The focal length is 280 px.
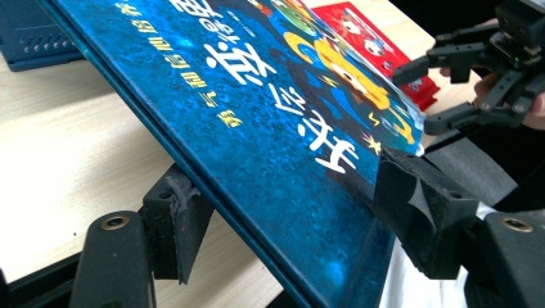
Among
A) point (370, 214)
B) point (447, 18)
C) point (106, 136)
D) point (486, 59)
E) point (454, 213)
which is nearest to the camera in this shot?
point (454, 213)

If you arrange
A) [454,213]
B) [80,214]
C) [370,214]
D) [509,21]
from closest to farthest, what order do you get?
[454,213] → [370,214] → [80,214] → [509,21]

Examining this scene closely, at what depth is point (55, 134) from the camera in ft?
0.658

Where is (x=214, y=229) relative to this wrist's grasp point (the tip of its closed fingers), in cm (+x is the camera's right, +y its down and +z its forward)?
(-5.1, 4.7, 8.6)

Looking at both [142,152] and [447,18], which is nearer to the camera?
[142,152]

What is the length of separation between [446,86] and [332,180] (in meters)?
0.422

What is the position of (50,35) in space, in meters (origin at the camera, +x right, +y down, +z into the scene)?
(-0.172, -0.093, 0.216)

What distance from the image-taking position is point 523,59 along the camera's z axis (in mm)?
240

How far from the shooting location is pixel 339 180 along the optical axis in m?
0.118

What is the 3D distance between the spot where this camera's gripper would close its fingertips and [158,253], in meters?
0.060

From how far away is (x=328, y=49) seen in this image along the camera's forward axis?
24.0cm

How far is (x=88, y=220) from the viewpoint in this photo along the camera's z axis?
0.582 ft

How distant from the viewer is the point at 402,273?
0.244m

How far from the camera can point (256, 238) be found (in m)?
0.077

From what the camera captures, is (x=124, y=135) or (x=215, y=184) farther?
(x=124, y=135)

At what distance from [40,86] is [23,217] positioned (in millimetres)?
108

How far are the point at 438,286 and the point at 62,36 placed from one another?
0.375 meters

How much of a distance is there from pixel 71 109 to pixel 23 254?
0.357ft

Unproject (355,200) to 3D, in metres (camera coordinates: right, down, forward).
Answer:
(0.034, 0.019, 0.112)

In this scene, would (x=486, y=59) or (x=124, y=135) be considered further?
(x=486, y=59)

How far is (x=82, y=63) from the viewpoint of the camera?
24.1 centimetres

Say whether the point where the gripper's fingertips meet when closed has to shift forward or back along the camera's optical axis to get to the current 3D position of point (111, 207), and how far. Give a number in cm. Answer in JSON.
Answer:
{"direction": "forward", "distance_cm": 7.3}

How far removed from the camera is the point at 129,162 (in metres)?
0.207

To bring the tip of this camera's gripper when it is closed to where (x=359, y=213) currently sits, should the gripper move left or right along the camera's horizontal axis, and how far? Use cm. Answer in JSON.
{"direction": "right", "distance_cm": 2.4}

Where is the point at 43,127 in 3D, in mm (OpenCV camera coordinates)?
(-165, -19, 200)

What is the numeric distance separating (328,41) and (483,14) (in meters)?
1.048

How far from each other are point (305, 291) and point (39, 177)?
7.71 inches
